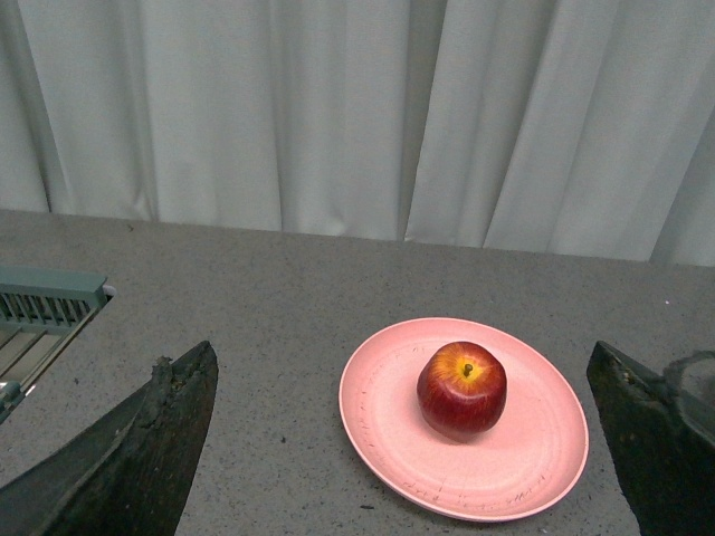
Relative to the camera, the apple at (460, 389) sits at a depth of 372 millimetres.
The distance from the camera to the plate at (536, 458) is 393 millimetres.
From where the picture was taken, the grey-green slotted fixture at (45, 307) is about 606 millimetres away.
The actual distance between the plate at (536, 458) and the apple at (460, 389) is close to 102 millimetres.
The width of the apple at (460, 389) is 74 millimetres.
